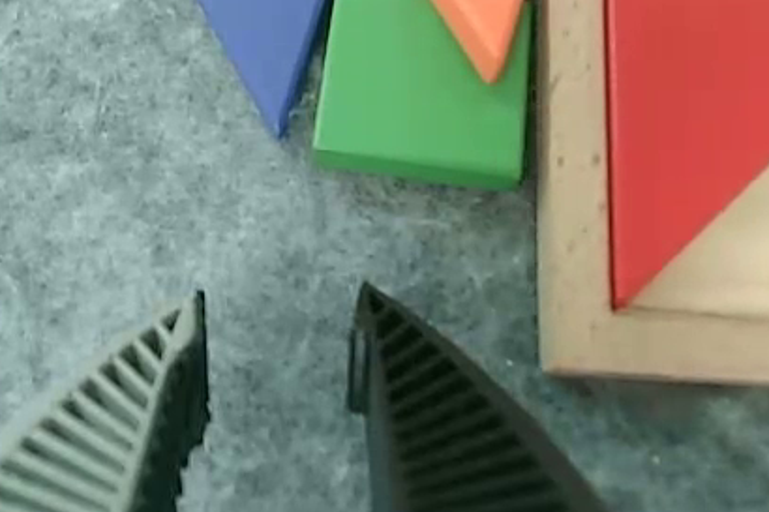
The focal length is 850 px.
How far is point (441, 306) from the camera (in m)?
0.14
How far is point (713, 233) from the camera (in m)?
0.14
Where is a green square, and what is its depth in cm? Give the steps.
Pixel: (407, 107)
Edges: (323, 69), (526, 97)
Size in pixels = √((526 − 323)² + (97 − 69)²) = 205 px
True size ≈ 3.4 cm
Distance from the camera = focal length × true size / size in pixels = 850 × 3.4 / 205 = 14.1 cm
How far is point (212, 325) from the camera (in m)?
0.14
